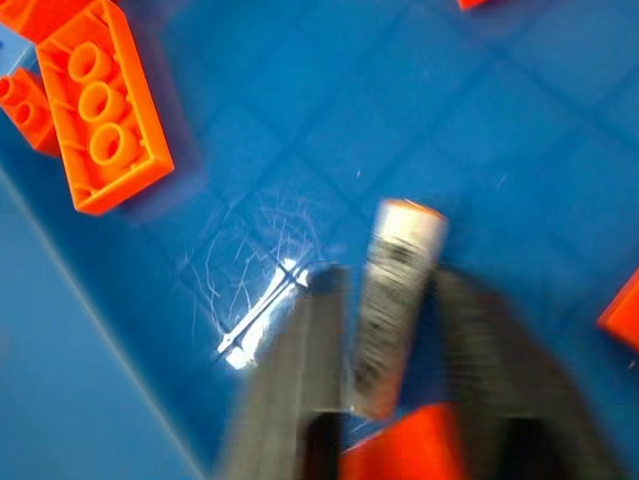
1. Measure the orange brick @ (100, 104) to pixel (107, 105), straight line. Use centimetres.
0.9 centimetres
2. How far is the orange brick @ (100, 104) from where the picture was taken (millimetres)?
146 millimetres
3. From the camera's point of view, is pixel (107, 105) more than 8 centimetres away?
yes
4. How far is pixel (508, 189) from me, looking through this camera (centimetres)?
10.7 centimetres
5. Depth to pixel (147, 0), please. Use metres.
0.158 metres
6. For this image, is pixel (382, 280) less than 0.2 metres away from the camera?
yes
